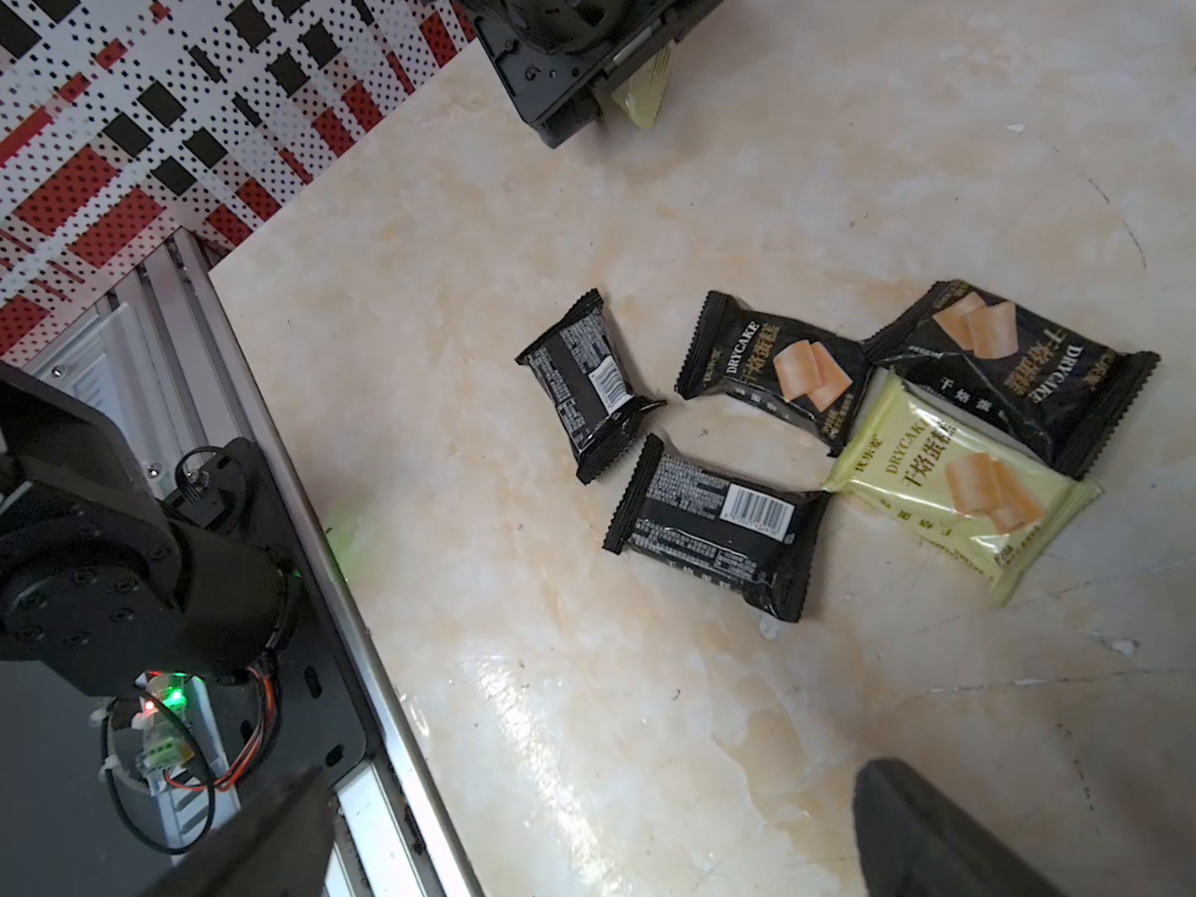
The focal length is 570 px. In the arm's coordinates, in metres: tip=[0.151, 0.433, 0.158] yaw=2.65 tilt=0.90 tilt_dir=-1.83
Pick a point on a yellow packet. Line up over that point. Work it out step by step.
Yellow packet: pixel (965, 490)
Where the gripper would land: (691, 778)
Error right in the picture ≈ 0.110 m
Error up in the picture ≈ 0.093 m
Picture right, in the arm's axes = (cos(yaw), sin(yaw)) = (cos(2.65), sin(2.65)) = (-0.882, 0.472)
Picture up, in the arm's axes = (-sin(yaw), cos(yaw)) = (-0.472, -0.882)
Move = error right × picture right + error up × picture up = 0.110 × (-0.882, 0.472) + 0.093 × (-0.472, -0.882) = (-0.141, -0.030) m
New position = tip + move = (0.151, 0.433) + (-0.141, -0.030) = (0.010, 0.403) m
Length of the move = √((-0.141)² + (-0.030)²) = 0.144 m
Already lined up (within 0.02 m)? 0.144 ≥ 0.02, so no
